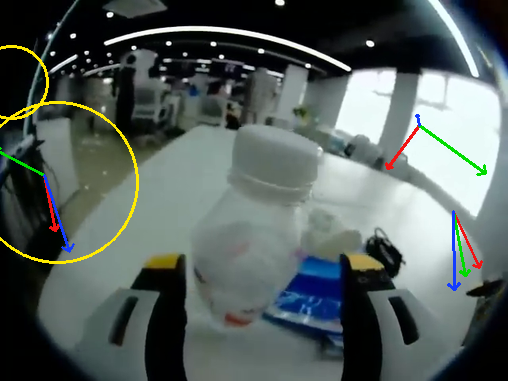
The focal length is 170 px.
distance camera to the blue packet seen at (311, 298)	5.7 in
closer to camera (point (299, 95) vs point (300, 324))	point (300, 324)
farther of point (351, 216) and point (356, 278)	point (351, 216)
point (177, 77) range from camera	99.7 in
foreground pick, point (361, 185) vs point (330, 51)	point (361, 185)
